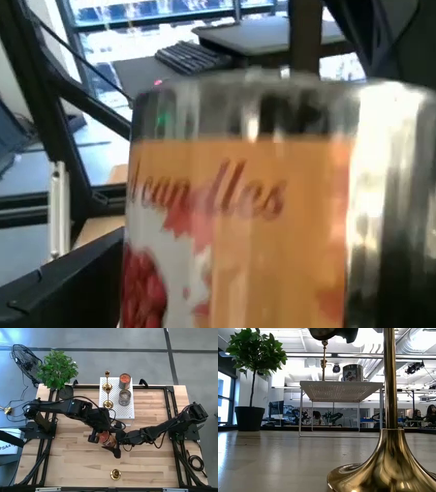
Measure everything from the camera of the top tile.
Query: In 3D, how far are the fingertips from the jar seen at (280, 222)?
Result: About 2.2 in
